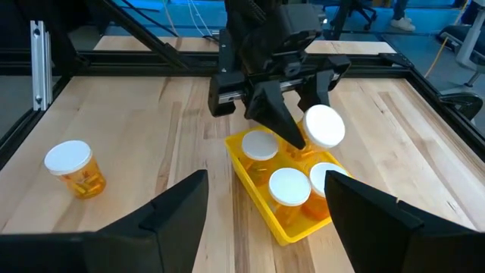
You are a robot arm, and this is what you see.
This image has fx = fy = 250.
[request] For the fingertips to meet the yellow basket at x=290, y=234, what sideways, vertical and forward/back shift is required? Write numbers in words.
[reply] Four centimetres to the right, fourteen centimetres down, twelve centimetres forward.
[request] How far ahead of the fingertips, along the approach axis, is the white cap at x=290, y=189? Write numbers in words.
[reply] Twelve centimetres.
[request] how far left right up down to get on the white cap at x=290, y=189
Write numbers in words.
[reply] Three centimetres to the right, nine centimetres down.
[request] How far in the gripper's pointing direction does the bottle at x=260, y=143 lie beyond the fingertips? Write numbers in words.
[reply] Eighteen centimetres.
